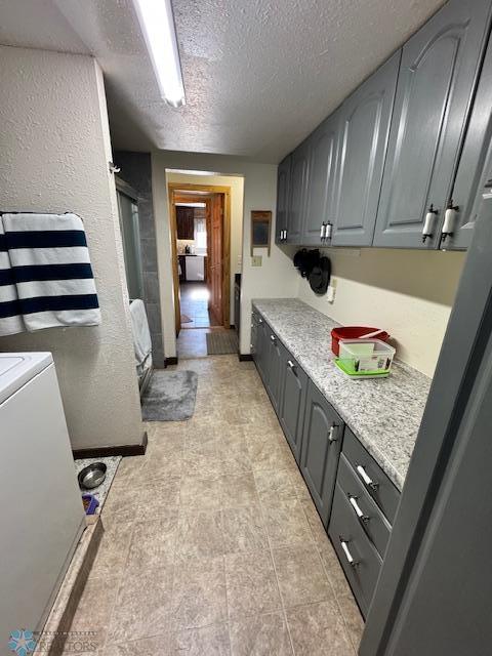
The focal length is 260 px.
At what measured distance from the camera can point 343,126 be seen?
147cm

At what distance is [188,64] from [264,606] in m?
2.41

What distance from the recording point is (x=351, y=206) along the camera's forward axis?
1402 millimetres

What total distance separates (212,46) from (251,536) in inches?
90.0

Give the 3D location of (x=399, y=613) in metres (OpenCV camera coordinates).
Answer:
(0.41, 0.76, 0.70)

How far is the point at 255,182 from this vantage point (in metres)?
2.79

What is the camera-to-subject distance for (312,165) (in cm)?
191

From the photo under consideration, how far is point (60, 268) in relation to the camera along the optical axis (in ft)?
4.33

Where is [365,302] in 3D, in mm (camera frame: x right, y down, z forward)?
(823, -173, 1814)

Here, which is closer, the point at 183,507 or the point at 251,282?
the point at 183,507

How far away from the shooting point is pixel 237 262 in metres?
4.11

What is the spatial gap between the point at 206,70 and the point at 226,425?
2.25 meters

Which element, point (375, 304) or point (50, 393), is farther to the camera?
point (375, 304)

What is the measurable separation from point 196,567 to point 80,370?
1240mm

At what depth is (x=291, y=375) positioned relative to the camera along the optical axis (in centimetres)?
177

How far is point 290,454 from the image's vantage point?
1.93m

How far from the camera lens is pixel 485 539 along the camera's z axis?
468 millimetres

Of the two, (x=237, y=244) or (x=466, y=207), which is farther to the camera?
(x=237, y=244)

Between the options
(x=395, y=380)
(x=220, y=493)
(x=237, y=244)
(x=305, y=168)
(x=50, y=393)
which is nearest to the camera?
(x=50, y=393)

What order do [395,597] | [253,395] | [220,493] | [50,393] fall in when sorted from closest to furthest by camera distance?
[395,597], [50,393], [220,493], [253,395]

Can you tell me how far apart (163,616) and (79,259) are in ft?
5.33

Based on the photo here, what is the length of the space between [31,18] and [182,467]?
2310 millimetres

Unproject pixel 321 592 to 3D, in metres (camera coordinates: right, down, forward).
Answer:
(0.33, 1.17, 1.16)
